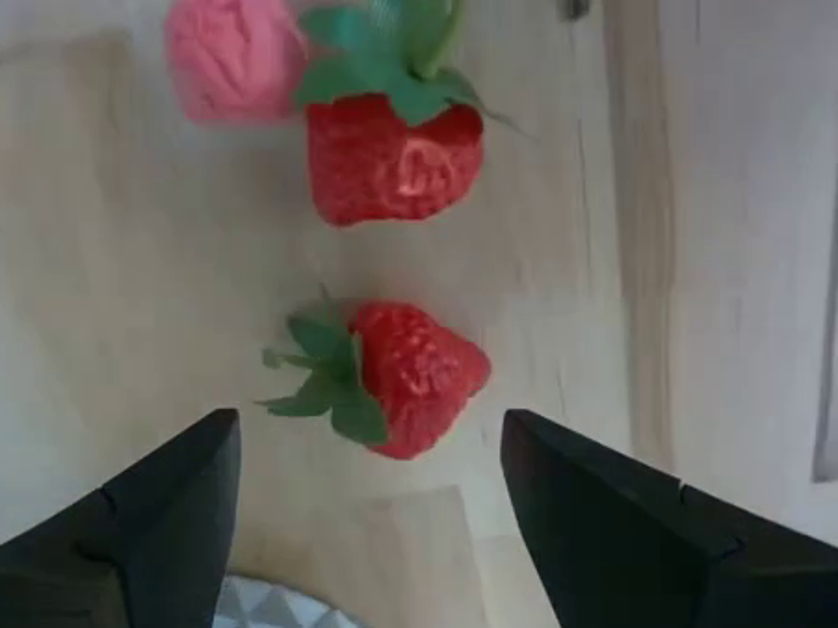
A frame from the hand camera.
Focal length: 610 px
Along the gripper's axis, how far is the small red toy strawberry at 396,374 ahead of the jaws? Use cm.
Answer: 1.5 centimeters
